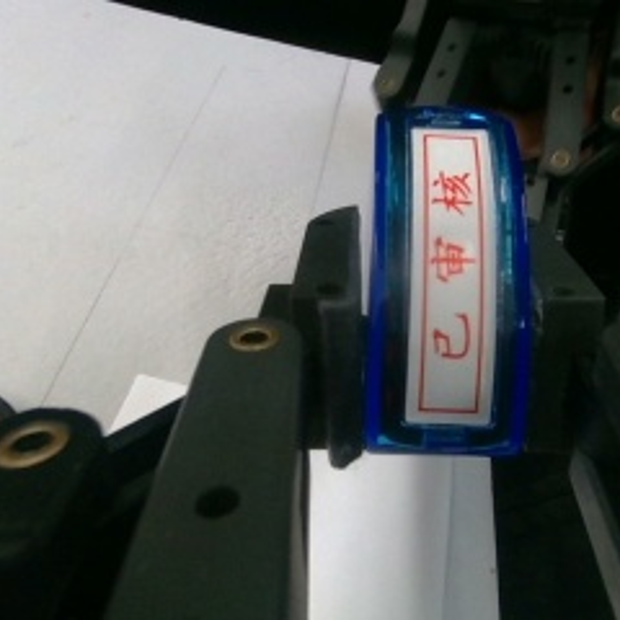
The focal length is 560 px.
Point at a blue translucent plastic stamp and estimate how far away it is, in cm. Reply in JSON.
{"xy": [448, 308], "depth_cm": 8.5}
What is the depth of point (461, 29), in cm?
18.3
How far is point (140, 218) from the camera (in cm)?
31.3
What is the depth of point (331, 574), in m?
0.217
